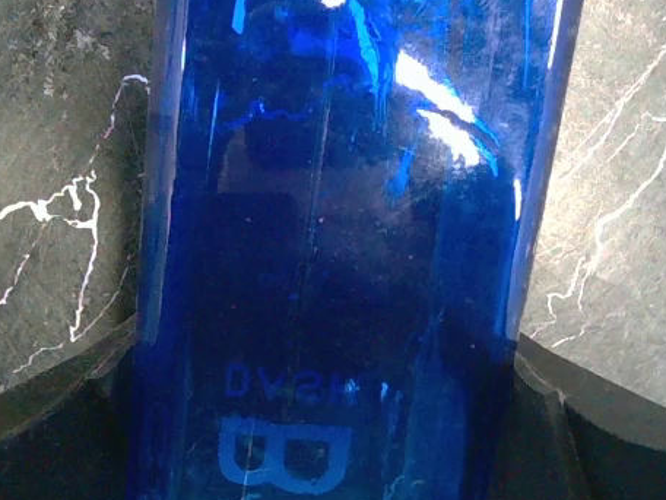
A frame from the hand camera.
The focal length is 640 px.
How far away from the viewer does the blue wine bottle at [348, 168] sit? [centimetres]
9.5 centimetres.
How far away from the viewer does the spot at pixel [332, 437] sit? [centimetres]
10.3 centimetres.
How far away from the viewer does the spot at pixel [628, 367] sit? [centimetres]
16.9 centimetres.
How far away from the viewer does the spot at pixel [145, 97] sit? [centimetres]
14.1 centimetres.
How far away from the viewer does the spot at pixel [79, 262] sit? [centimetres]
14.9 centimetres.
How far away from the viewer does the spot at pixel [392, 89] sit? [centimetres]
9.3 centimetres.
